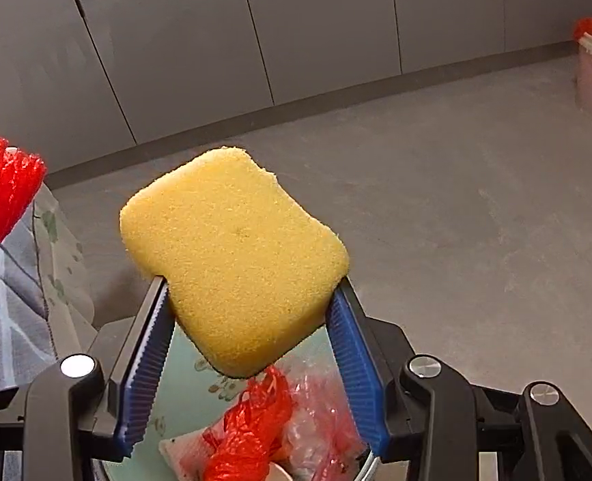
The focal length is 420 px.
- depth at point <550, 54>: 1234 millimetres.
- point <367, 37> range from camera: 1082 millimetres.
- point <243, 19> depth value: 976 millimetres.
